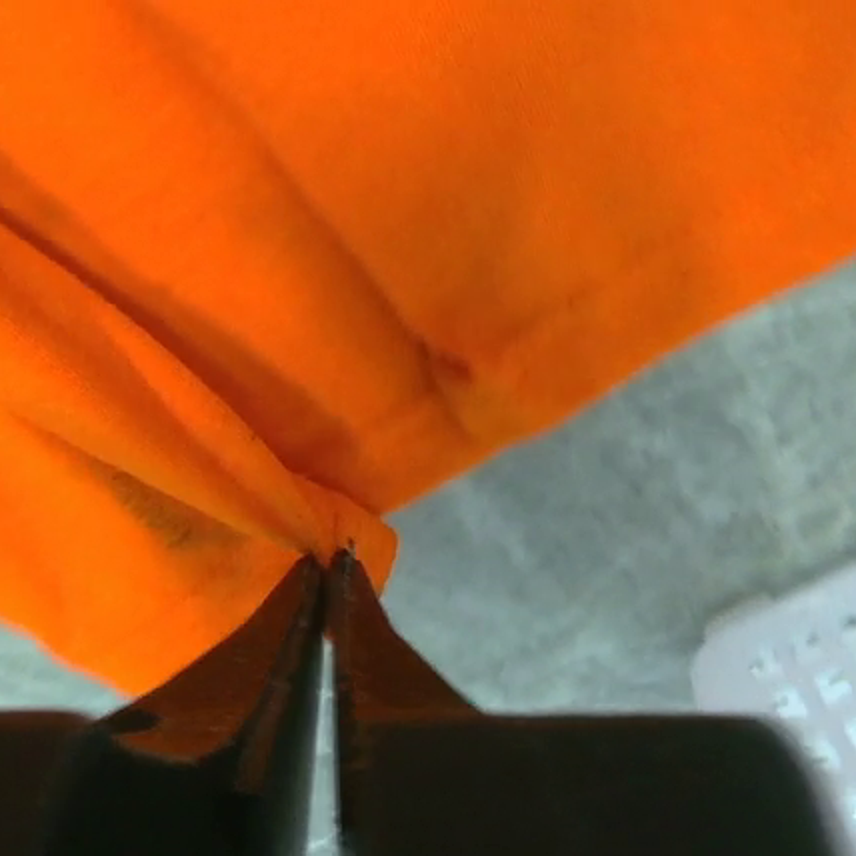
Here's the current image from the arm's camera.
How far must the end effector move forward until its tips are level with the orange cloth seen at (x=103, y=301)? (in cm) 1.7 centimetres.
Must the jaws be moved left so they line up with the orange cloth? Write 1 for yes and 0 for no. 1
